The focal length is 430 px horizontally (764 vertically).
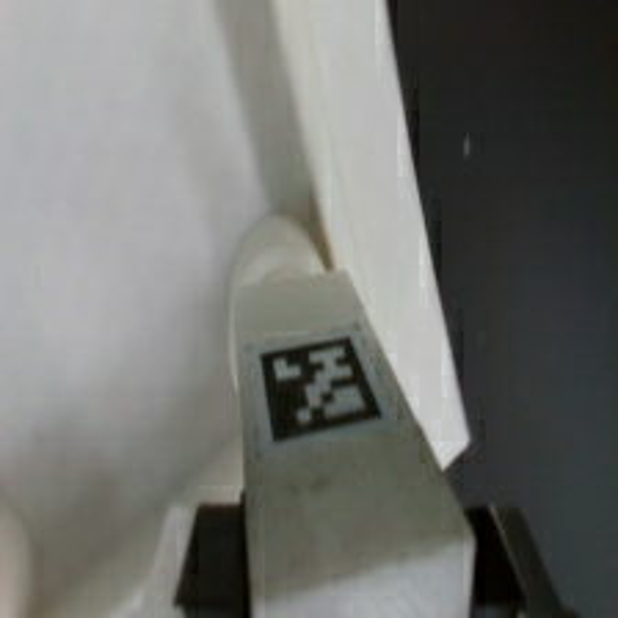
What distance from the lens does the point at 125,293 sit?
147 mm

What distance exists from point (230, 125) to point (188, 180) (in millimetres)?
17

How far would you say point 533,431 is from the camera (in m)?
0.185

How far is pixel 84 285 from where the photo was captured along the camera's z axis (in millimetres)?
145

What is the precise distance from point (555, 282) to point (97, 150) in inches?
6.72

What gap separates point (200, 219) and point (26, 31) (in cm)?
5.9

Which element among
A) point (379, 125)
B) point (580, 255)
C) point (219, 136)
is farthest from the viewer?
point (580, 255)

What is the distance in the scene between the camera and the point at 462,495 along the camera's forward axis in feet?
0.604

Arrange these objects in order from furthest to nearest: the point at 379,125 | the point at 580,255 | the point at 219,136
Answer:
1. the point at 580,255
2. the point at 219,136
3. the point at 379,125

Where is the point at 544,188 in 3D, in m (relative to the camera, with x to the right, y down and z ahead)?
(0.088, -0.025, 0.167)

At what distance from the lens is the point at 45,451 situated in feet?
0.496

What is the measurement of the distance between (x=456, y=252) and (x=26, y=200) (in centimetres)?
14.8

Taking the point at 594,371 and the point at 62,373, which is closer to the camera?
the point at 62,373

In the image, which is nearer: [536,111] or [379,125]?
[379,125]

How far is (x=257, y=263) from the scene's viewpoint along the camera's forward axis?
0.138 metres

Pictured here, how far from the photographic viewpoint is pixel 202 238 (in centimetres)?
14.8

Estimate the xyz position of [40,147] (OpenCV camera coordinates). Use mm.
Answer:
(-85, -27, 136)

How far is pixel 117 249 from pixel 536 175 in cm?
15.2

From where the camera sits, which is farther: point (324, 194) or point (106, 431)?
point (106, 431)

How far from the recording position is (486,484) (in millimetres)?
185

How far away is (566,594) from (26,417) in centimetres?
22.8

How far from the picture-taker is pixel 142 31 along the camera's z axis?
0.135 m

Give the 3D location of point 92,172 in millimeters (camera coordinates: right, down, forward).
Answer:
(-71, -24, 140)
